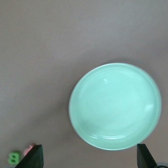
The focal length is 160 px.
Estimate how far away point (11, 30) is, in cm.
32.4
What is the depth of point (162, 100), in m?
0.376
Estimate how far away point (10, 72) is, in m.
0.341
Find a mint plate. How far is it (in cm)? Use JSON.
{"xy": [115, 106], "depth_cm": 36.7}
